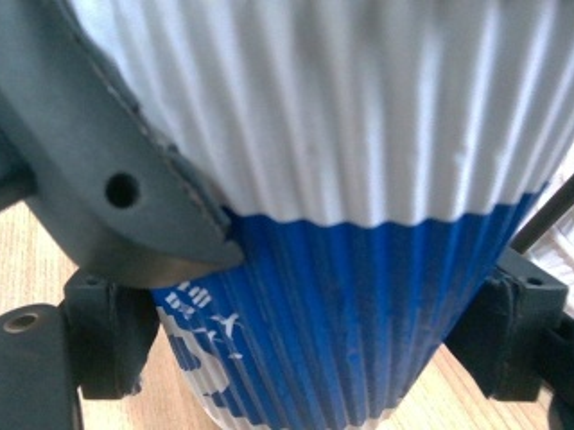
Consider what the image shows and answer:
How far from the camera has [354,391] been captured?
0.226 ft

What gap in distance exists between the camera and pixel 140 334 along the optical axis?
0.07m

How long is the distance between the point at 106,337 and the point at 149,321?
0.51 inches

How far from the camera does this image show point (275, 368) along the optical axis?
0.06m

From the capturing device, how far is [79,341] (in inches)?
2.49

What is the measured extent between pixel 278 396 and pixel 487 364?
0.130 ft

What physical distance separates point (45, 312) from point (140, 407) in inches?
2.94

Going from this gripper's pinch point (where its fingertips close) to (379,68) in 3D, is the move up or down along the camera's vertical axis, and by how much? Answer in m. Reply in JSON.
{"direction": "up", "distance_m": 0.020}

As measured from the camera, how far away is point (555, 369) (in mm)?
68

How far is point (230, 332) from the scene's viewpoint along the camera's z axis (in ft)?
0.19

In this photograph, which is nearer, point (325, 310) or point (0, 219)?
point (325, 310)

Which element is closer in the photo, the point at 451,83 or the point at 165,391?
the point at 451,83

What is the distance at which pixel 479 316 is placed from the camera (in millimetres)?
77

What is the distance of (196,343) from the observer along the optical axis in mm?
62

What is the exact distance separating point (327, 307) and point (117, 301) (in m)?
0.04

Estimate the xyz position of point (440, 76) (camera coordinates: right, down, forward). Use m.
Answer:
(0.015, -0.013, 0.038)

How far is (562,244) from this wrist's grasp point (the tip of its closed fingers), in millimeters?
102

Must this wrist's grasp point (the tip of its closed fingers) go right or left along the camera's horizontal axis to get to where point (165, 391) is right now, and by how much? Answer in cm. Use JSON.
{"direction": "left", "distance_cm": 4.0}

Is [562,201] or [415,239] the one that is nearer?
[415,239]

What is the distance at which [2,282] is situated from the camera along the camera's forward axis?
0.453ft

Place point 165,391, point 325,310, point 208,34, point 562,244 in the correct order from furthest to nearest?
1. point 562,244
2. point 165,391
3. point 325,310
4. point 208,34

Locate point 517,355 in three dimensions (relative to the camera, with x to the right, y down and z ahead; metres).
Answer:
(0.041, 0.025, 0.072)

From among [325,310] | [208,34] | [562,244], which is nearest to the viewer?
[208,34]

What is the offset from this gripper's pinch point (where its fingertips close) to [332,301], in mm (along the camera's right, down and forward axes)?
(6, 6, -58)

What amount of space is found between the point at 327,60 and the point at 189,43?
12mm

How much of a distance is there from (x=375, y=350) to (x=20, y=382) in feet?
0.17

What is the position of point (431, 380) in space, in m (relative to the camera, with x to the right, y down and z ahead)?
(0.053, 0.061, 0.147)
